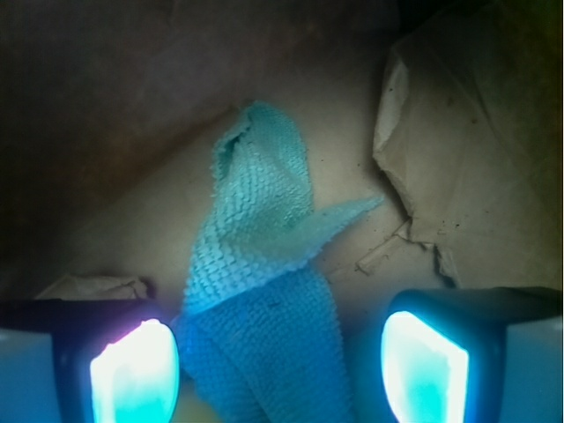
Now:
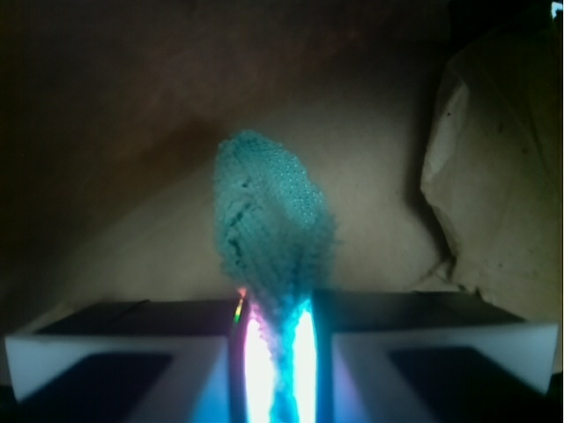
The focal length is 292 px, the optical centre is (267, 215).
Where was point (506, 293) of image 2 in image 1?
[464, 249]
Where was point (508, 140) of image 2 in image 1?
[457, 112]
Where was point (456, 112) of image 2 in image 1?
[398, 87]
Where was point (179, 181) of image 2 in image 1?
[165, 164]
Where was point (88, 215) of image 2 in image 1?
[87, 197]
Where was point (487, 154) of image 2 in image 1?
[438, 126]
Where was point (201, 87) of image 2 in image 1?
[178, 80]
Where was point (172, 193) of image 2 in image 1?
[160, 175]
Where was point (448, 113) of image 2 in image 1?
[390, 88]
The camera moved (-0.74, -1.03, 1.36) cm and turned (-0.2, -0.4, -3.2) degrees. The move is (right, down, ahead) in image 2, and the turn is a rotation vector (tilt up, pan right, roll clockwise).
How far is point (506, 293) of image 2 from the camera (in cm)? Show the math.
In image 1: (464, 249)
Lens distortion: too large to triangulate
Depth ≈ 9.7 cm
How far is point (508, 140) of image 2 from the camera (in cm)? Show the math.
In image 1: (457, 112)
Lens distortion: too large to triangulate
Depth ≈ 9.9 cm
